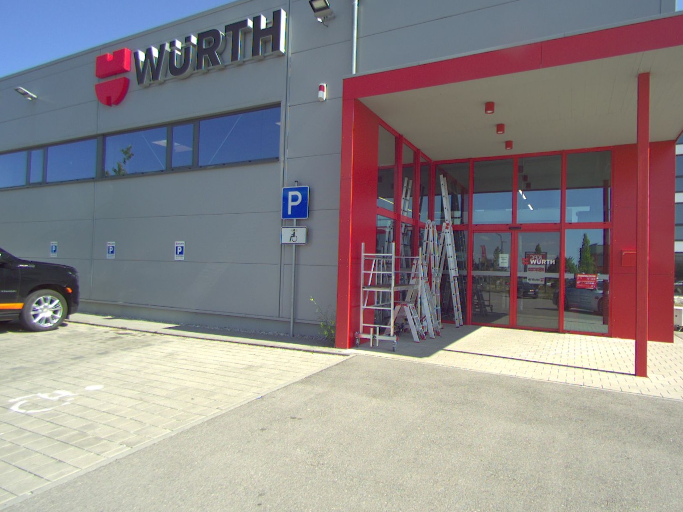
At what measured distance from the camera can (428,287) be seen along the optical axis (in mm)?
10345

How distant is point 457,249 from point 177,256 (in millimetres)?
6880

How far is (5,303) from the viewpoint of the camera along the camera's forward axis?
8.28m

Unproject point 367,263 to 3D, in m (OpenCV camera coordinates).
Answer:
(0.49, 0.14, 8.05)

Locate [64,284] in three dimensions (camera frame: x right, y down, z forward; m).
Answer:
(-5.75, 0.56, 9.21)

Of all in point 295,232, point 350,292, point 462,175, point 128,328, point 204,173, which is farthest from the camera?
point 462,175

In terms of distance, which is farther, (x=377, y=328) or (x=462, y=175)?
(x=462, y=175)

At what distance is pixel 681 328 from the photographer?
10489mm

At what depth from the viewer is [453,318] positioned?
1027 cm

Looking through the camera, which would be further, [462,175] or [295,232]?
[462,175]

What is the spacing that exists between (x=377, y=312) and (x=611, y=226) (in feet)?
17.6

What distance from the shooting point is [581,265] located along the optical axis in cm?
972

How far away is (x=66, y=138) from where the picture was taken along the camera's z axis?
12.2 m

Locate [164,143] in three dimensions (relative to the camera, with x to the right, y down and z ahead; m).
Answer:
(-4.17, -2.55, 10.43)

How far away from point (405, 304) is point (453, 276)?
2.76 metres

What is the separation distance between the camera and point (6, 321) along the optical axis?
9.55m

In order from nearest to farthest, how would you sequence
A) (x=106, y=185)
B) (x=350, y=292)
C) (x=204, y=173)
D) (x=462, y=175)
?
(x=350, y=292) < (x=204, y=173) < (x=106, y=185) < (x=462, y=175)

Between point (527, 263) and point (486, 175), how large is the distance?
378 cm

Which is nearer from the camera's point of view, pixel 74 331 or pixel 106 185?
pixel 74 331

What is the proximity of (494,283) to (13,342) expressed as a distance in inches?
446

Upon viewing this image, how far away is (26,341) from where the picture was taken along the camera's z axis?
24.8 feet

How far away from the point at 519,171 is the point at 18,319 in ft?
41.0

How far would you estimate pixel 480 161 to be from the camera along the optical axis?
1138cm
